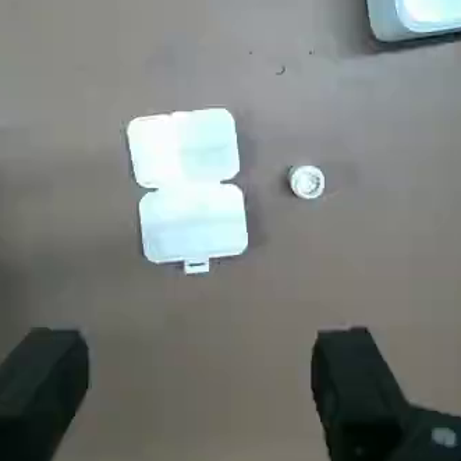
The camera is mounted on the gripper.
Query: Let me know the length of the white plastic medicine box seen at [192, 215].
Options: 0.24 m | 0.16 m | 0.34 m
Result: 0.16 m
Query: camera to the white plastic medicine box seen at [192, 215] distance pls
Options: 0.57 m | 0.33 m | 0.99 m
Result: 0.57 m
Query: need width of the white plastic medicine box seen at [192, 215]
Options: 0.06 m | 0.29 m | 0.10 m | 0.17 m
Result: 0.10 m
